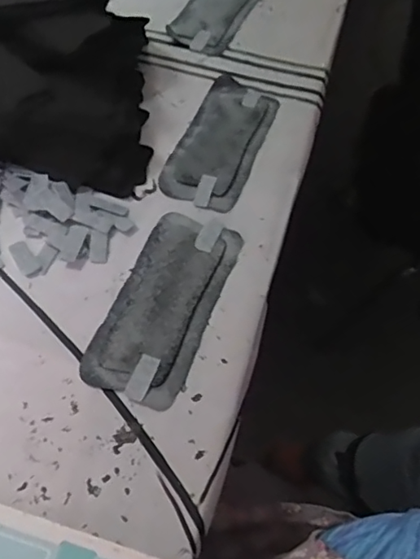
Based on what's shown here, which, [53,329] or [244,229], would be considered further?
[244,229]

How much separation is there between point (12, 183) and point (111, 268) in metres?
0.161

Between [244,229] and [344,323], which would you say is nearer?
[244,229]

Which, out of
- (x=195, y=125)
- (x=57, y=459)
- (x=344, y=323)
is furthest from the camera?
(x=344, y=323)

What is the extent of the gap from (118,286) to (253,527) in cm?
30.5

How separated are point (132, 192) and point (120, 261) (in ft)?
0.351

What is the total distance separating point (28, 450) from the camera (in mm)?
469

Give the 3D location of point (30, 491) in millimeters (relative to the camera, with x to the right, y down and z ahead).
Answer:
(-154, 182, 447)

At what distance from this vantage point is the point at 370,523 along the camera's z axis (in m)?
0.363

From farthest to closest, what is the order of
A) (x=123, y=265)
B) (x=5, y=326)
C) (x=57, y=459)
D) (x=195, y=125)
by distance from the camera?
1. (x=195, y=125)
2. (x=123, y=265)
3. (x=5, y=326)
4. (x=57, y=459)

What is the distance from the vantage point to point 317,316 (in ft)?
5.385

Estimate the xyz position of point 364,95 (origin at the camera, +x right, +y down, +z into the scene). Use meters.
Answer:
(0.418, -0.500, 1.562)

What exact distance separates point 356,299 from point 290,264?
20.9 cm

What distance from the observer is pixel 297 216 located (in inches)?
61.07

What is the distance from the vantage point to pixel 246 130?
0.756m

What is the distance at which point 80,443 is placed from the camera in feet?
1.571

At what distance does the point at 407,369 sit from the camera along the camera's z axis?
1.610 meters

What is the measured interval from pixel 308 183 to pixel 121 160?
92.9cm

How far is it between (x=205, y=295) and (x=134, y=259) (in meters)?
0.091

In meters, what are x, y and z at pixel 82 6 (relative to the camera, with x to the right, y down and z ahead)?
(-0.153, -0.325, 0.659)

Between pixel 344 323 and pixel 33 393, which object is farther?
pixel 344 323

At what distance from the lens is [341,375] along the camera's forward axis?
1.666m

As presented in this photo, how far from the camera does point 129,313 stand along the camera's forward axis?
0.566 metres
